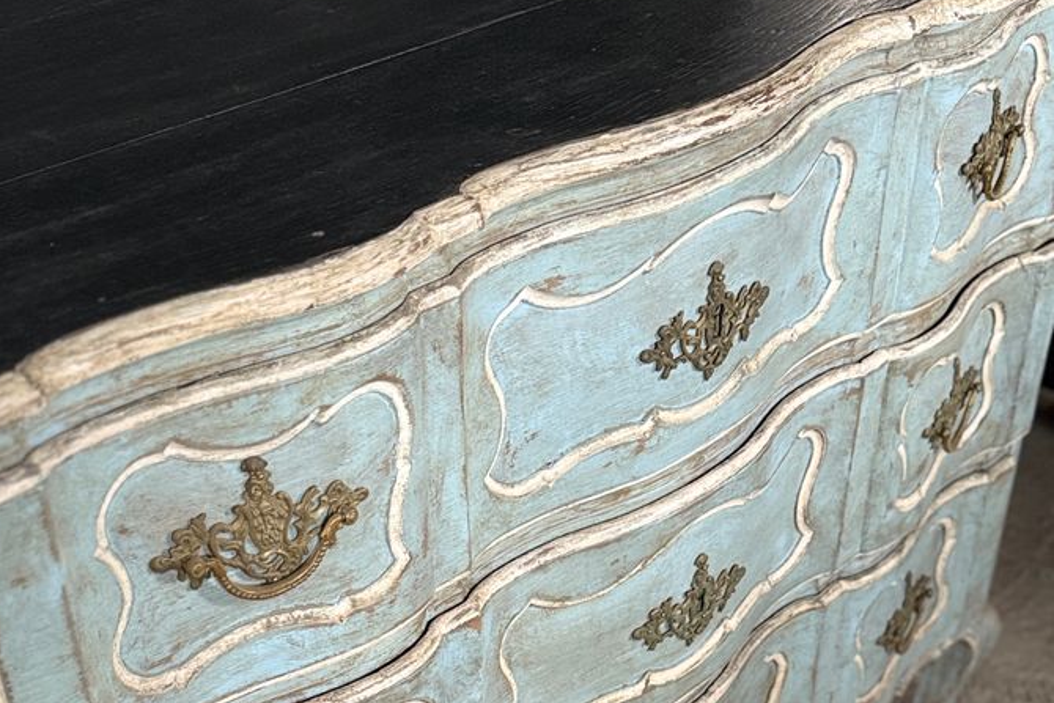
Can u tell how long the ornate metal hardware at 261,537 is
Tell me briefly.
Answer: Roughly 0.14m at its longest.
